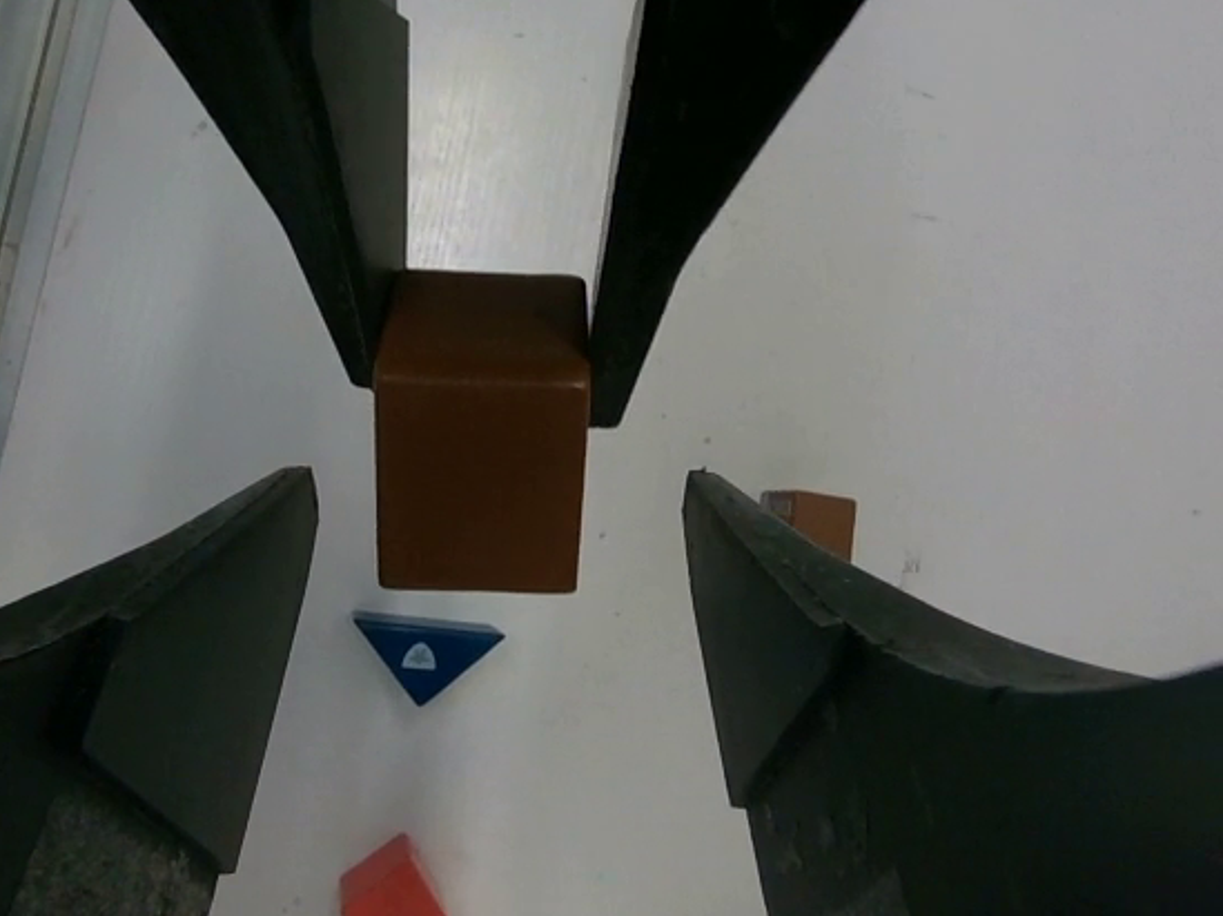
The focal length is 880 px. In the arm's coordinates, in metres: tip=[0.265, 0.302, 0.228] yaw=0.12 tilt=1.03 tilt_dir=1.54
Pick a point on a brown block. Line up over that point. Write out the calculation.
Brown block: pixel (482, 364)
Going straight down, the gripper lands at: (495, 491)
Gap right in the picture ≈ -0.009 m
Gap up in the picture ≈ 0.016 m
Picture right, in the arm's axes = (cos(yaw), sin(yaw)) = (cos(0.12), sin(0.12)) = (0.993, 0.120)
Picture up, in the arm's axes = (-sin(yaw), cos(yaw)) = (-0.120, 0.993)
Move = gap right * picture right + gap up * picture up = -0.009 * (0.993, 0.120) + 0.016 * (-0.120, 0.993) = (-0.011, 0.015) m
New position = tip + move = (0.265, 0.302) + (-0.011, 0.015) = (0.254, 0.317) m
Length of the move = sqrt((-0.011)^2 + 0.015^2) = 0.019 m
Already lined up (within 0.02 m)? 0.019 < 0.02, so yes
